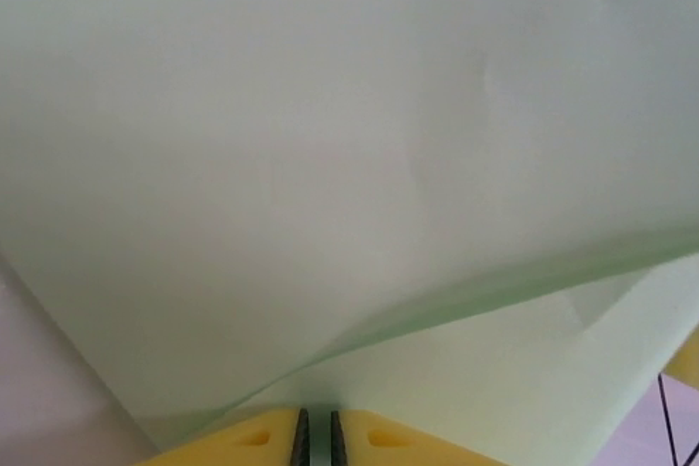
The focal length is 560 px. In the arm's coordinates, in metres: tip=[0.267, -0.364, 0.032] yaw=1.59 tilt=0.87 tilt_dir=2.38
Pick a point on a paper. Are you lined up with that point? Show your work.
Paper: at (266, 132)
Where the gripper would land if lowered vertically: (311, 432)
Error right in the picture ≈ -0.012 m
Error up in the picture ≈ 0.050 m
Picture right, in the arm's axes = (cos(yaw), sin(yaw)) = (cos(1.59), sin(1.59)) = (-0.019, 1.000)
Picture up, in the arm's axes = (-sin(yaw), cos(yaw)) = (-1.000, -0.019)
Move = error right · picture right + error up · picture up = -0.012 · (-0.019, 1.000) + 0.050 · (-1.000, -0.019) = (-0.050, -0.013) m
Target = tip + move = (0.267, -0.364) + (-0.050, -0.013) = (0.217, -0.377) m
Distance to move = √((-0.050)² + (-0.013)²) = 0.052 m
Lined up (within 0.02 m)? 0.052 ≥ 0.02, so no
